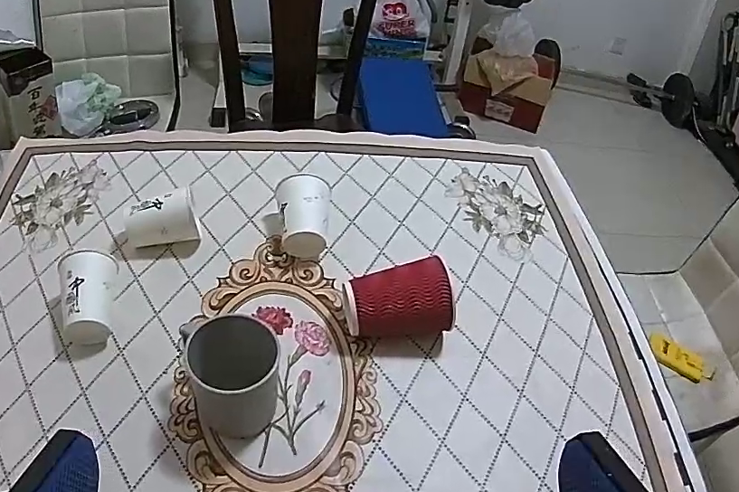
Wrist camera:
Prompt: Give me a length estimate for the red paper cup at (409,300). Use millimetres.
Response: 116 millimetres

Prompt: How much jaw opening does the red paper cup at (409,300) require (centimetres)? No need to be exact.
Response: 8 centimetres

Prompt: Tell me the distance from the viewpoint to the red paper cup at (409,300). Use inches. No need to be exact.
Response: 23 inches

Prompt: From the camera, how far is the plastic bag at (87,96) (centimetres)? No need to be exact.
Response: 132 centimetres

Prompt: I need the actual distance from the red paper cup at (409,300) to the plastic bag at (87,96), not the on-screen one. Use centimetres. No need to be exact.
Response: 115 centimetres

